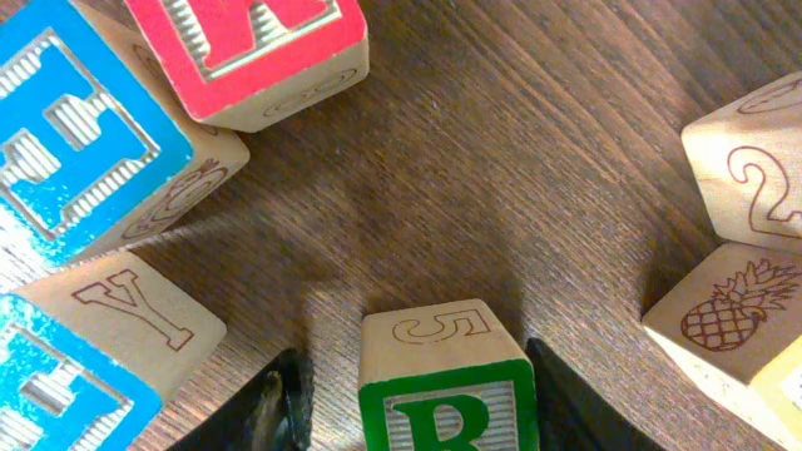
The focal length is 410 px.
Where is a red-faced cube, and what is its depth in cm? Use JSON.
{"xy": [257, 55], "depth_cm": 6.0}
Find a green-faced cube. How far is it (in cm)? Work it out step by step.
Pixel: (446, 375)
Opposite edges: (360, 375), (533, 375)
Apparent size = 533 − 360 = 173 px
True size ≈ 3.0 cm
Depth = focal length × true size / apparent size = 410 × 3.0 / 173 = 7.1 cm
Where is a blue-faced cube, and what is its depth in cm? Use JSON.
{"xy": [109, 337], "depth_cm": 6.8}
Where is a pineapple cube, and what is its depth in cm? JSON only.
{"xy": [722, 323], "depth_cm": 8.4}
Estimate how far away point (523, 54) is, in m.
0.091
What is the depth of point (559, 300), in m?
0.101
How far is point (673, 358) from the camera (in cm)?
10.4
